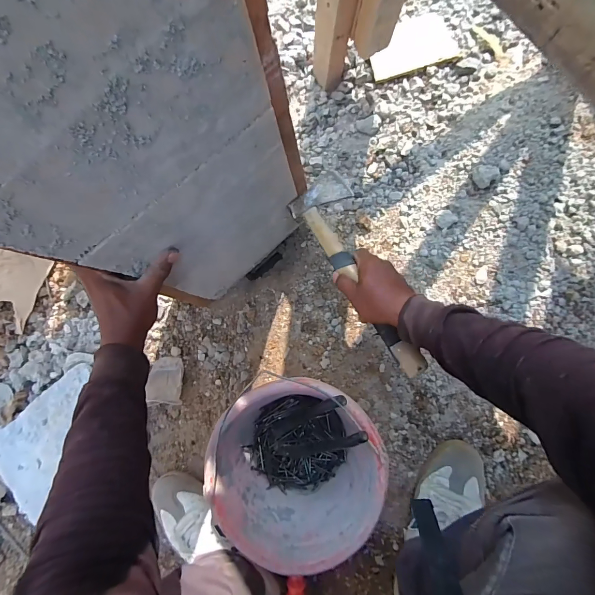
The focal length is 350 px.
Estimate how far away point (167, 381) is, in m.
0.64
